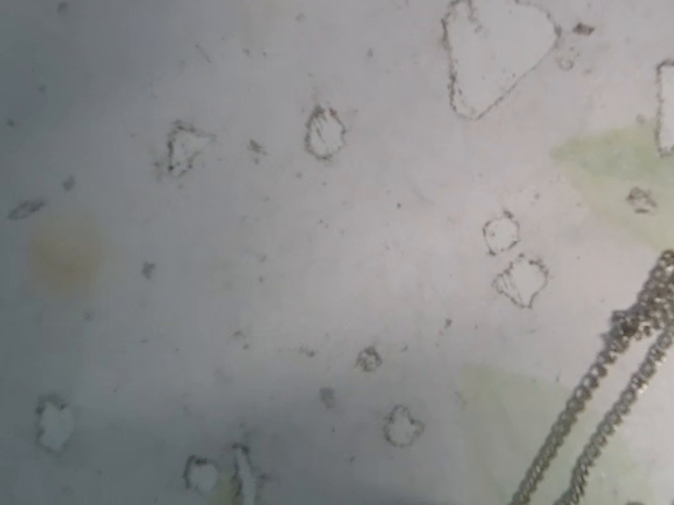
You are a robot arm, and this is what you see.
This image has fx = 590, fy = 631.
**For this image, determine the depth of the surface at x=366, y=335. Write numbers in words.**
one hundred millimetres

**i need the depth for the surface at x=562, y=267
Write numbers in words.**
ninety-three millimetres

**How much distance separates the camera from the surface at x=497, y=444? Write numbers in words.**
ninety-six millimetres

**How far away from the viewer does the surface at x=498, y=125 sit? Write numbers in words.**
ninety-five millimetres

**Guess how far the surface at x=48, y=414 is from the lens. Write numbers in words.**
one hundred nine millimetres

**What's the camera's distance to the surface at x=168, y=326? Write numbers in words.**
one hundred six millimetres

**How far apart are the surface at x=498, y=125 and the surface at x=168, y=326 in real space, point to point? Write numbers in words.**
sixty-two millimetres

